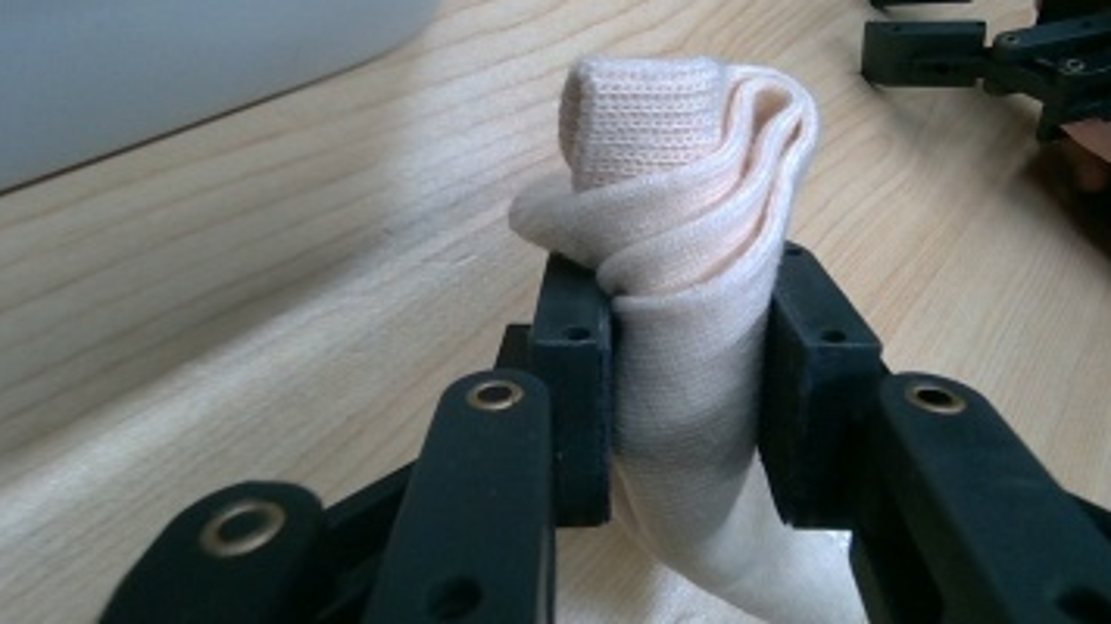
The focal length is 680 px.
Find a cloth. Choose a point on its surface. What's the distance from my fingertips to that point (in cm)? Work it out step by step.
Where the fingertips would meet: at (666, 295), depth ≈ 11.4 cm
Cloth: at (688, 132), depth ≈ 8.3 cm
Forward = object depth - fingertip depth = 8.3 - 11.4 = -3.1 cm
Right of the fingertips ≈ 0.0 cm
Down from the fingertips ≈ -2.2 cm
Straight-line distance = sqrt(forward^2 + right^2 + down^2) = sqrt((-3.1)^2 + 0.0^2 + (-2.2)^2) = 3.8 cm
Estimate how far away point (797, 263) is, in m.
0.094
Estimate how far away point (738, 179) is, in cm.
8.6
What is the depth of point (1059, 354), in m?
0.237
